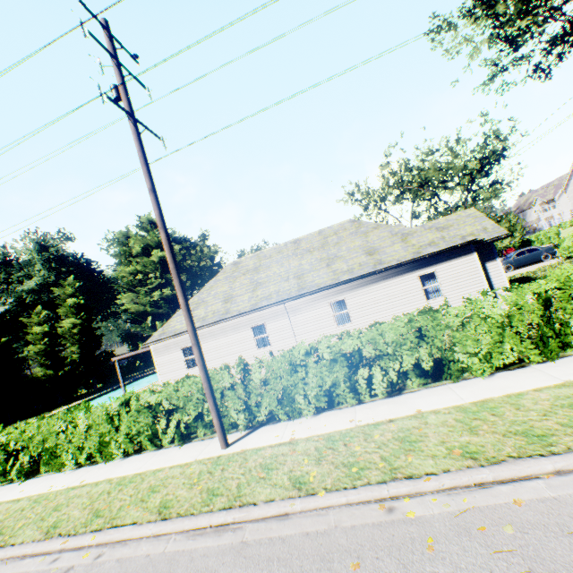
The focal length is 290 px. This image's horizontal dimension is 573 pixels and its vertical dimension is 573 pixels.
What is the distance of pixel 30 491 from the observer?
8336 millimetres

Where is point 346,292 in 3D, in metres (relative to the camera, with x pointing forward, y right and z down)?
(16.42, 3.41, 0.33)

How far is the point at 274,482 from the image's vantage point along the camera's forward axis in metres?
5.04

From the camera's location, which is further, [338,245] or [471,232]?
[338,245]

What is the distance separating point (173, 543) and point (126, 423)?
5.06 metres

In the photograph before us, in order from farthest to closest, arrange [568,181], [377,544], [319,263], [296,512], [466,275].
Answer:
[568,181] → [319,263] → [466,275] → [296,512] → [377,544]

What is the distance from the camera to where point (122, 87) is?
774 centimetres

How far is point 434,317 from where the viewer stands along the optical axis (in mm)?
6840

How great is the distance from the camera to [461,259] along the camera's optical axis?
15.2 m

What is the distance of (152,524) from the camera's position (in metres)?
4.93

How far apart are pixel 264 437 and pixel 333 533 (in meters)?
3.52

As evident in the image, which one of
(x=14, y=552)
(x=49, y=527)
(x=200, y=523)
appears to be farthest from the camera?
(x=49, y=527)

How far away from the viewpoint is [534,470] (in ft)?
12.0

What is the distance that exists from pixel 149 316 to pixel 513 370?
47.8m

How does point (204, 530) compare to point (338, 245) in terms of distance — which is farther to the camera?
point (338, 245)

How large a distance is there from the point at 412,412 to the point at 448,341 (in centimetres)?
551

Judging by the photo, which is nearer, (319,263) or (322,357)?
(322,357)

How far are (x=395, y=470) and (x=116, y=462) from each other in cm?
821

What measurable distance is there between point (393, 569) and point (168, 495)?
178 inches

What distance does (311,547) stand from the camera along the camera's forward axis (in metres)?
3.62

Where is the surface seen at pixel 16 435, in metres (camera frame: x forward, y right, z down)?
(9.72, -9.16, 5.06)

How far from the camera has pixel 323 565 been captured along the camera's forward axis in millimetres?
3324

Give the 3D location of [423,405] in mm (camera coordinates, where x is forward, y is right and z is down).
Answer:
(6160, 2936, 2551)
